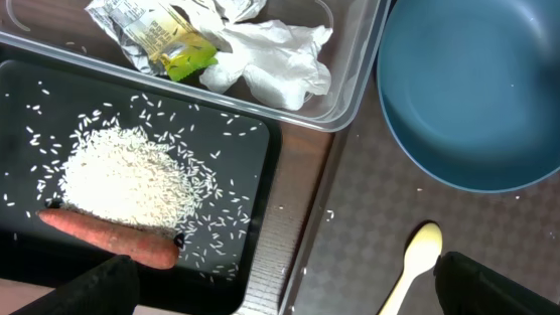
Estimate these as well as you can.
Q1. Estimate the true distance between pixel [478, 215] and pixel [525, 54]. Report lengths in millimeters. Digits only.
A1. 160

Q2. Tell me how far into the scene pixel [478, 215] sits, measured from the camera. Report lengths in millimeters. Digits only.
A2. 324

Q3. Measure how far pixel [417, 157] and pixel [440, 251] are from each other. Report lengths in millimeters. Digits only.
A3. 115

Q4. what depth is pixel [525, 54] at
Report lengths in millimeters. Digits only.
A4. 301

Q5. Pixel [205, 51] — depth in millimeters? Digits only.
A5. 257

Q6. Looking at this photo, what's the depth of pixel [417, 157] in millimeters? Digits only.
A6. 277

